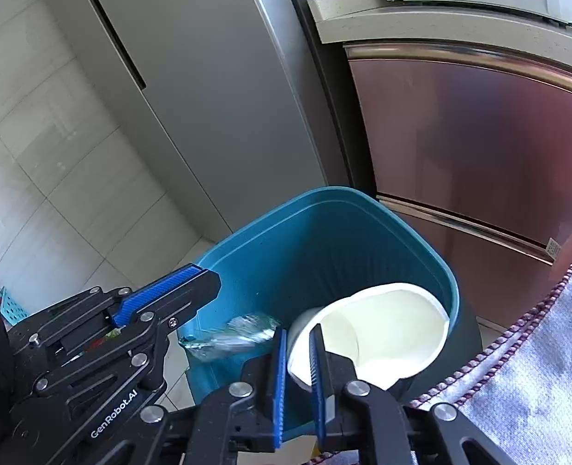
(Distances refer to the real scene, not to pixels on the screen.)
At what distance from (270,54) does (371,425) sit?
44.0 centimetres

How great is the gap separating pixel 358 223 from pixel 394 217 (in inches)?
1.95

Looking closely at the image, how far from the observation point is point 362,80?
401 mm

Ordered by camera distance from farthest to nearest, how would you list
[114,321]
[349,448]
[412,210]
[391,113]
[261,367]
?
[412,210] → [391,113] → [114,321] → [261,367] → [349,448]

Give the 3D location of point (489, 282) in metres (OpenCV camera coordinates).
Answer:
(0.441, 0.095, 0.493)

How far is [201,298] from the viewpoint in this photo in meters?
0.142

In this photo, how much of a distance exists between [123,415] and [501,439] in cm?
13.6

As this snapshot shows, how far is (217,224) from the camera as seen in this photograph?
1.064m

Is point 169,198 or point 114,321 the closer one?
point 114,321

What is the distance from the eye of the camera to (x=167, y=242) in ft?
4.217

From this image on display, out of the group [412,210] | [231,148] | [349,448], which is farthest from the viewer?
[231,148]

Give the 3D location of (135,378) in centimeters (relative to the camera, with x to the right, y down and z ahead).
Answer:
(-5.6, 5.2, 8.3)

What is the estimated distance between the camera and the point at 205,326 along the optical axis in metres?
0.238

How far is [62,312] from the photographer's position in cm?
12.1

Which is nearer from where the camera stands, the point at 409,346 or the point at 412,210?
the point at 409,346

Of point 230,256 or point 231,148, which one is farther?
point 231,148

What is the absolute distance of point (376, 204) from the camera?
228 mm

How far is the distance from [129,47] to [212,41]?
1.049ft

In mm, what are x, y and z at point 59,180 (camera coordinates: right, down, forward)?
(-889, -237, 843)

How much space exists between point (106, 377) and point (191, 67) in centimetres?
56.1

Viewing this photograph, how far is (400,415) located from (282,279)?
0.839 ft

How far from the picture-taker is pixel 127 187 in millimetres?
1075

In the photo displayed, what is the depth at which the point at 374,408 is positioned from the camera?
62 mm
